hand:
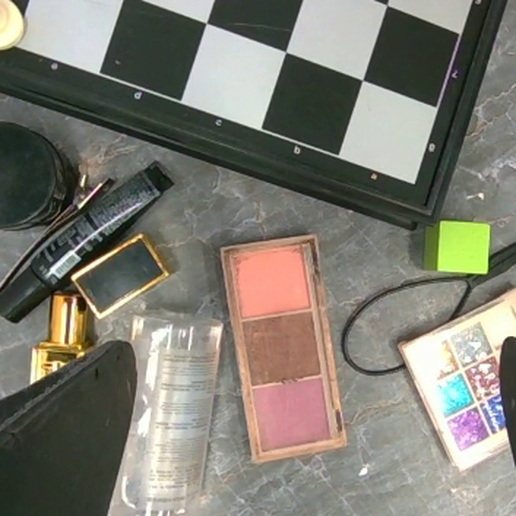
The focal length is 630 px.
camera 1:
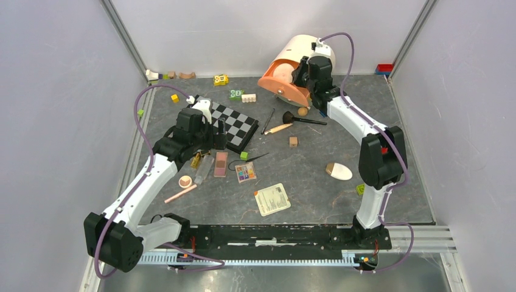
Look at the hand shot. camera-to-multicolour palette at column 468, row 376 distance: 319 millimetres.
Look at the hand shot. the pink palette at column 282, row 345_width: 47 millimetres.
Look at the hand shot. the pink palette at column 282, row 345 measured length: 106 millimetres.
